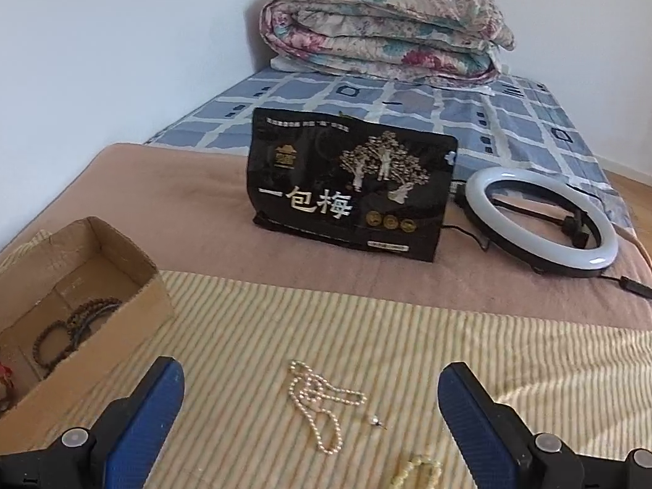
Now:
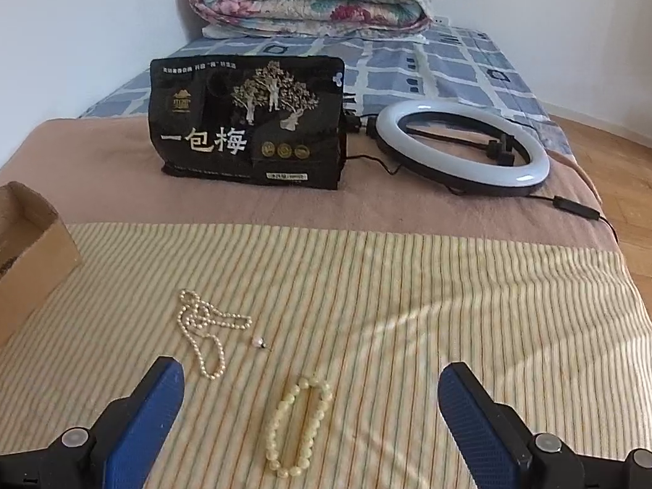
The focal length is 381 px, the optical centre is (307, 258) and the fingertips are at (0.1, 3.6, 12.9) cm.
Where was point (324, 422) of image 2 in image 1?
out of view
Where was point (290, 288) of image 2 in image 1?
[400, 366]
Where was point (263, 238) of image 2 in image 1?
[370, 312]
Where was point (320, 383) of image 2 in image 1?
[432, 461]
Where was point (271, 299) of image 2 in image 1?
[383, 377]
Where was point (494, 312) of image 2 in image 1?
[572, 394]
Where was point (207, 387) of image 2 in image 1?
[324, 461]
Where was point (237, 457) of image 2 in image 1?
out of view
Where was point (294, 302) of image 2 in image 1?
[404, 381]
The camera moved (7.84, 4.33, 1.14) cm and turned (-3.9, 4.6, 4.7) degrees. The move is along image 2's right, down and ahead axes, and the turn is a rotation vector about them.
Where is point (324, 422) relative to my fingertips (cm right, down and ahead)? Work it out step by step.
In image 1: out of view, so can't triangulate
Depth ≈ 24.7 cm
Right of the camera ≈ 1.2 cm
Down from the camera ≈ 11.4 cm
Offset = (right, down, depth) - fingertips = (1.2, 11.4, 24.7) - (0.1, 3.6, 12.9) = (1.1, 7.8, 11.8) cm
Is that point where the fingertips would close? no
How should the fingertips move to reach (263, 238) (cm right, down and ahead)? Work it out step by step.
In image 1: (370, 312)
Lens distortion: small
Without the rotation = (370, 312) rotated by (3.9, -4.6, -4.7) degrees = (342, 281)
Shift in x = 342 - 263 = 79 px
Pixels from centre = 342 - 307 = 35 px
Depth = (focal length · move right - pixels from centre · move ahead) / shift = (381 · 7.84 - 35 · 1.14) / 79 = (2987.04 - 39.9) / 79 = 2947.14 / 79 = 37.3 cm
Right of the camera = (x - centre x) · depth / focal length = (263 - 307) · 37.3 / 381 = -4.3 cm
Down from the camera = (y - centre y) · depth / focal length = (238 - 258) · 37.3 / 381 = -2.0 cm
Offset = (right, down, depth) - fingertips = (-4.3, -2.0, 37.3) - (0.1, 3.6, 12.9) = (-4.4, -5.6, 24.4) cm
Is that point where the fingertips would close? no
